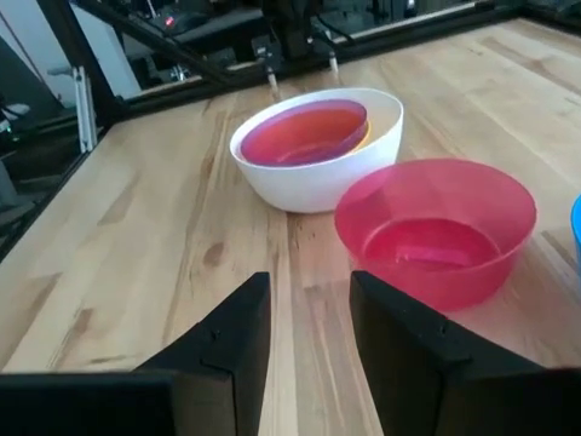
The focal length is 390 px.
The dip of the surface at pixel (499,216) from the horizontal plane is 73°.
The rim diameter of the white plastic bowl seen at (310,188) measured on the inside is 15 centimetres.
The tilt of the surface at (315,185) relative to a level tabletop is 75°.
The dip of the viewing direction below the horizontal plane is 35°.
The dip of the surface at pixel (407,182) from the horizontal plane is 71°.
